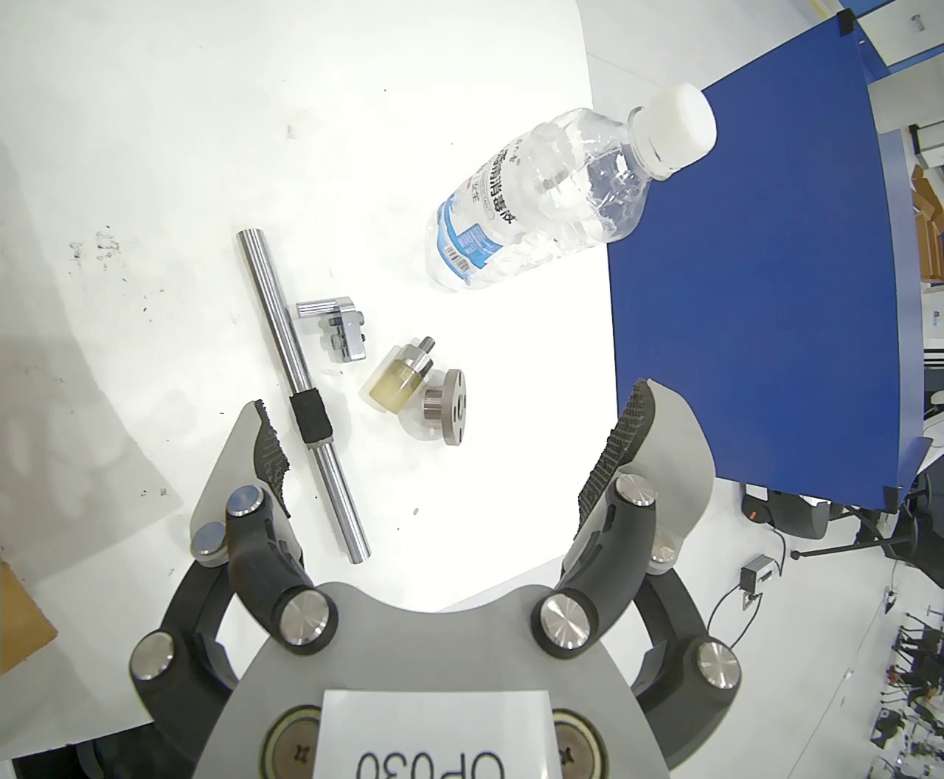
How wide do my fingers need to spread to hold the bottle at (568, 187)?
around 61mm

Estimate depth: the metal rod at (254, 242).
around 215mm

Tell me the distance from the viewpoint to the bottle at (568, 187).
around 160mm

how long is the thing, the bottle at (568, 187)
around 160mm

